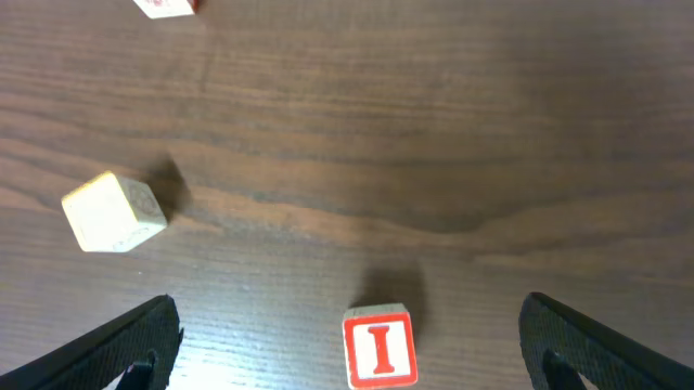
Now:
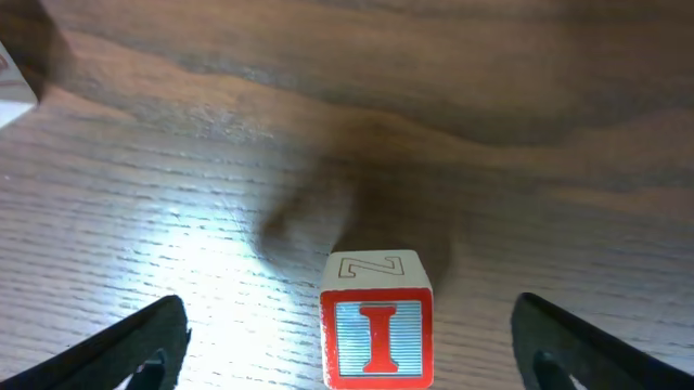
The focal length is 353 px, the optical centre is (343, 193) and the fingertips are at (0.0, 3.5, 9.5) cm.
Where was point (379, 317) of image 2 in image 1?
[380, 335]
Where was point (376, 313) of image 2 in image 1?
[378, 332]
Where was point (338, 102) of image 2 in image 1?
[347, 214]
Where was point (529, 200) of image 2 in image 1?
[469, 265]
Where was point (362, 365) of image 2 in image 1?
[372, 369]
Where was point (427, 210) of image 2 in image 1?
[407, 276]
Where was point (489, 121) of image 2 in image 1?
[436, 219]
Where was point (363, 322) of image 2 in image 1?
[370, 339]
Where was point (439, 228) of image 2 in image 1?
[416, 287]
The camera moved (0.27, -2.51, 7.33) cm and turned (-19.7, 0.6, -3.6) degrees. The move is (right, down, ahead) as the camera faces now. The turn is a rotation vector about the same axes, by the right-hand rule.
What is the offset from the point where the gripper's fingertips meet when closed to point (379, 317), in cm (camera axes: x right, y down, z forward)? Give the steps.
Same point in image 1: (380, 335)
Lens distortion: small
Corrected for the turn = (380, 335) rotated by (19.7, -0.6, 3.6) degrees = (369, 208)
Disparity in y = 208 - 317 = -109 px
Pixels from centre = 208 - 193 = 15 px
Depth = (focal length × move down - pixels from centre × move ahead) / disparity = (353 × (-2.51) - 15 × 7.33) / (-109) = (-886.03 - 109.95) / (-109) = -995.98 / (-109) = 9.1 cm
Right of the camera = (x - centre x) × depth / focal length = (379 - 343) × 9.1 / 353 = 0.9 cm
Down from the camera = (y - centre y) × depth / focal length = (317 - 193) × 9.1 / 353 = 3.2 cm
Offset = (right, down, depth) - fingertips = (0.9, 3.2, 9.1) - (0.0, 3.5, 9.5) = (0.9, -0.3, -0.4) cm
Between the fingers? yes
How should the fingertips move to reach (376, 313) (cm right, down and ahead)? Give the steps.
Same point in image 1: (378, 332)
Lens distortion: small
Corrected for the turn = (378, 332) rotated by (19.7, -0.6, 3.6) degrees = (367, 206)
Disparity in y = 206 - 313 = -107 px
Pixels from centre = 206 - 193 = 13 px
Depth = (focal length × move down - pixels from centre × move ahead) / disparity = (353 × (-2.51) - 13 × 7.33) / (-107) = (-886.03 - 95.29) / (-107) = -981.32 / (-107) = 9.2 cm
Right of the camera = (x - centre x) × depth / focal length = (376 - 343) × 9.2 / 353 = 0.9 cm
Down from the camera = (y - centre y) × depth / focal length = (313 - 193) × 9.2 / 353 = 3.1 cm
Offset = (right, down, depth) - fingertips = (0.9, 3.1, 9.2) - (0.0, 3.5, 9.5) = (0.9, -0.4, -0.3) cm
Between the fingers? yes
